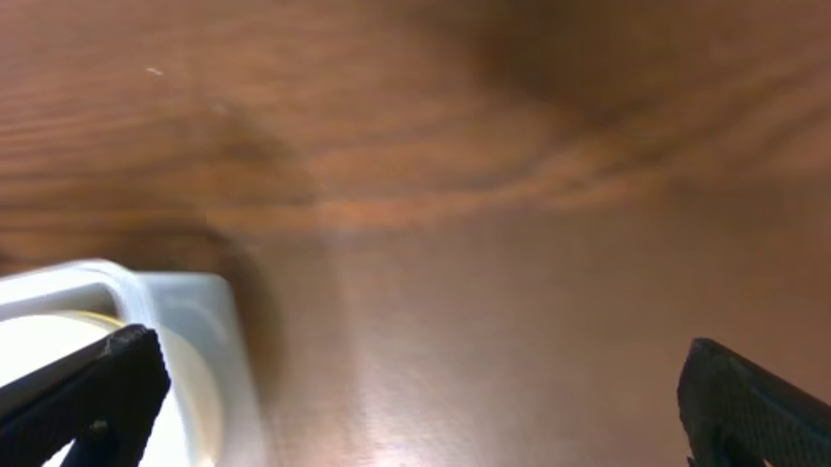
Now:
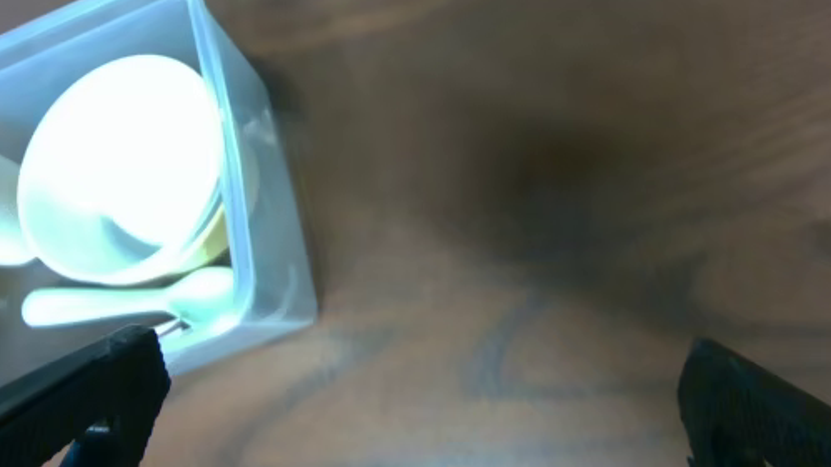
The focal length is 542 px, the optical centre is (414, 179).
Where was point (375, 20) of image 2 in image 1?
[373, 212]
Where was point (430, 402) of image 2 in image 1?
out of view
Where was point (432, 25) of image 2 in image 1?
[443, 236]
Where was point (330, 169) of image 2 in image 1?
[311, 404]
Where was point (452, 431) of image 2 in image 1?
out of view
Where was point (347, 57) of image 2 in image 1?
[335, 257]
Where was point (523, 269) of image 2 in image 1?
out of view
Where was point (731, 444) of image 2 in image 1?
on the gripper
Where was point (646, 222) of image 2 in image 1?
out of view
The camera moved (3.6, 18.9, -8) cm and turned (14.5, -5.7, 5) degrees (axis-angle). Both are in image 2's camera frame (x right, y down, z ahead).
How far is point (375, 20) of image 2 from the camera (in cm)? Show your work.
Same point in image 1: (373, 212)
Lens distortion: small
Corrected for the turn = (373, 212) rotated by (-14.5, 5.7, -5) degrees = (436, 356)
Parallax in y = 356 - 20 = 336 px
Pixels from centre = 356 - 179 = 177 px
Depth = (focal length × move down - pixels from centre × move ahead) / parallax = (542 × 18.9 - 177 × (-8)) / 336 = (10243.8 - (-1416)) / 336 = 11659.8 / 336 = 34.7 cm
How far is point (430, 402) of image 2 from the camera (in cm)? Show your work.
Same point in image 1: out of view, so can't triangulate
Depth ≈ 26.4 cm
